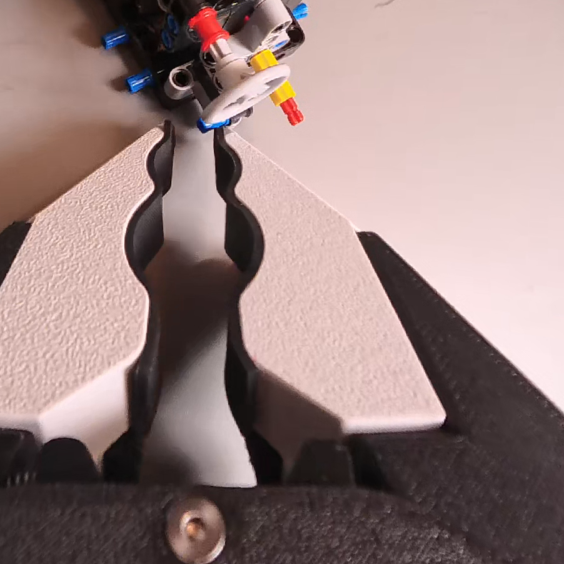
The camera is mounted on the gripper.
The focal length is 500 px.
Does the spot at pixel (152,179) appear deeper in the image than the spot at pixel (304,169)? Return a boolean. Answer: false
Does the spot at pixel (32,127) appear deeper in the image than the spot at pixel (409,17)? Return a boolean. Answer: false
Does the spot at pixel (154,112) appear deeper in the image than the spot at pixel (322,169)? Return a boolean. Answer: false
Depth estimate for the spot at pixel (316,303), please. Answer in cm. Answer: 8.4
